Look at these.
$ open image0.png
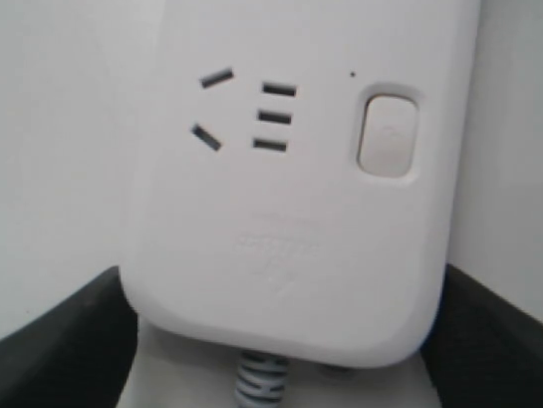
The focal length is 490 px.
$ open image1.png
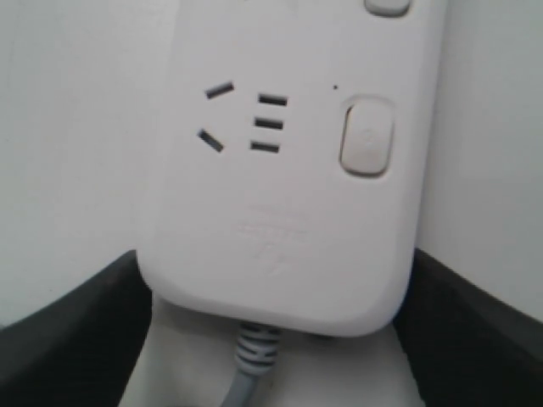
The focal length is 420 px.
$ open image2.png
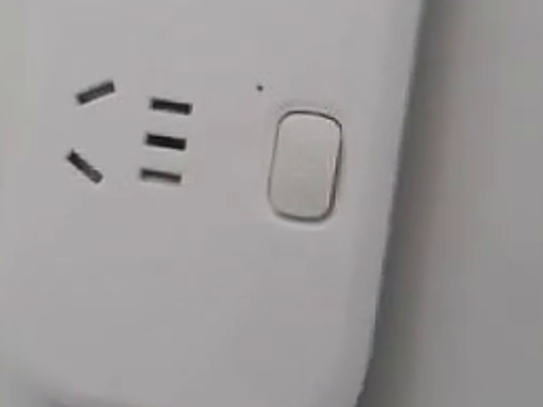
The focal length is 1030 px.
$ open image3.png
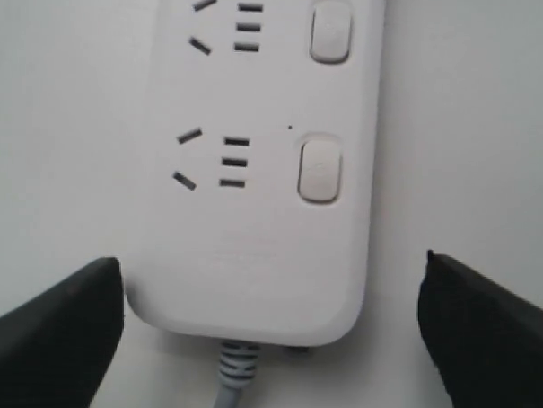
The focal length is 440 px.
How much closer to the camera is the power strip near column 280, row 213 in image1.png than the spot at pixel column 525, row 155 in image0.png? 1.1 inches.
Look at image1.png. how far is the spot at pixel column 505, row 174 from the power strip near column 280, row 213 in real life Approximately 3.0 inches.
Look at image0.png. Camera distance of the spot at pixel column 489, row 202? Approximately 5.2 inches.
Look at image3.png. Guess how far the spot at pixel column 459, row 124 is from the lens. Approximately 6.2 inches.
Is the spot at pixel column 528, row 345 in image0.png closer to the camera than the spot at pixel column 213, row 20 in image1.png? Yes.
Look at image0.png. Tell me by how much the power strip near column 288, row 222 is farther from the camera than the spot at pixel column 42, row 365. Approximately 0.9 inches.
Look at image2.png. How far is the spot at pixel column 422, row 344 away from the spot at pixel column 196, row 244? Approximately 2.2 inches.
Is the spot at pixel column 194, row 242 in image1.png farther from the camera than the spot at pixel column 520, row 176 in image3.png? No.
